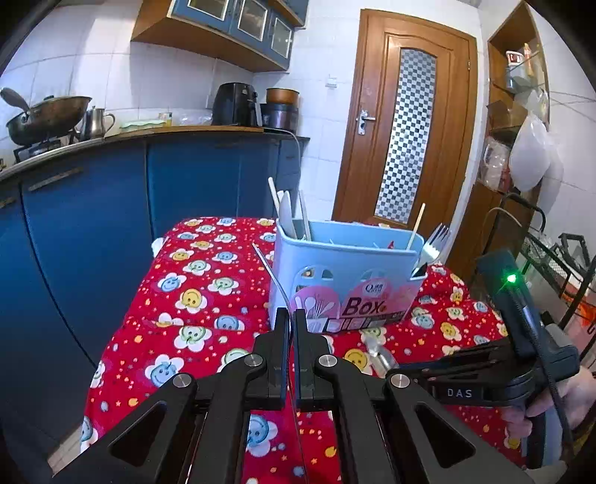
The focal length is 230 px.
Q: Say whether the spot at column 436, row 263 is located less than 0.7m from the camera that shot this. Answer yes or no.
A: yes
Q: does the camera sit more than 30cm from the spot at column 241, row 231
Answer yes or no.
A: yes
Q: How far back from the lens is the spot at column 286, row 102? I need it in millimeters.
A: 1263mm, roughly.
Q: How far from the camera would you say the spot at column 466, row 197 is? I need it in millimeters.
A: 1179mm from the camera.
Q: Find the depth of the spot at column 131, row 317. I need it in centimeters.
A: Maybe 21.4cm.
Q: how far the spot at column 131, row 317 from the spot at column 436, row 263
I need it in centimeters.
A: Straight line: 56.0cm.
